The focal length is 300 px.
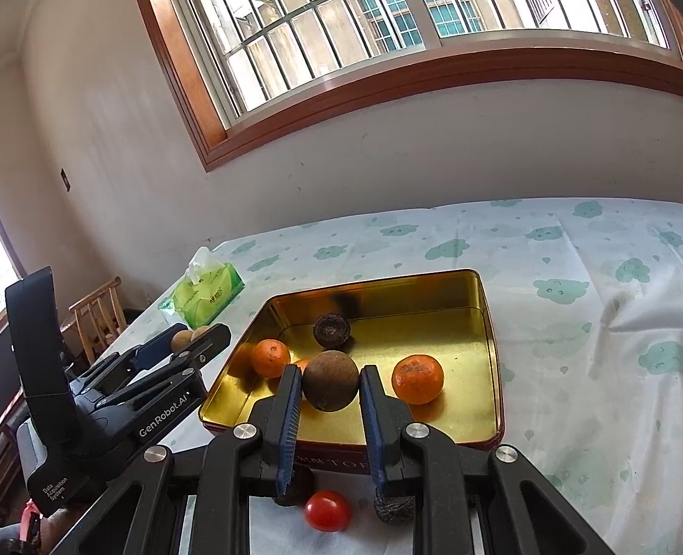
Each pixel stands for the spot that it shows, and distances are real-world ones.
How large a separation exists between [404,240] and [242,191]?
62.9 centimetres

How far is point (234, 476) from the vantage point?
5.6cm

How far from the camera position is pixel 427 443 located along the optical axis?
0.227 ft

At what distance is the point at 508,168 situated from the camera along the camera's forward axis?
1.741 feet

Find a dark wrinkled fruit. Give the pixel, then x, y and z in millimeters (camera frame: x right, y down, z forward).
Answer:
(332, 330), at (-9, 54, 306)

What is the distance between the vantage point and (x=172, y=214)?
1.12 m

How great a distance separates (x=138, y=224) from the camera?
1.31 metres

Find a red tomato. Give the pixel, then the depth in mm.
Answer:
(327, 510), 146 mm

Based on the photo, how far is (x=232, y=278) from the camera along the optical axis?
1.636 feet

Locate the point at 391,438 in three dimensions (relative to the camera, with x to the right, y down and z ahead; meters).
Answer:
(0.014, 0.044, 0.073)

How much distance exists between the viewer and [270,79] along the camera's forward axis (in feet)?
2.79

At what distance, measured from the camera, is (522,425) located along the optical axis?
0.17 meters

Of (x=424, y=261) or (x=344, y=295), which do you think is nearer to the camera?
(x=344, y=295)

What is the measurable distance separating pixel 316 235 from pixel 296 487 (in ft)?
1.64

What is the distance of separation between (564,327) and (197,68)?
1163 millimetres

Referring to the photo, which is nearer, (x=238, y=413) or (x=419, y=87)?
(x=238, y=413)

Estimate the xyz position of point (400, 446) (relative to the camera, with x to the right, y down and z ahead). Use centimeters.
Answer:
(1.7, 4.7, 7.3)

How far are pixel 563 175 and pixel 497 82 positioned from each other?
0.759 feet

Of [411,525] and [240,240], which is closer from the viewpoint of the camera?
[411,525]
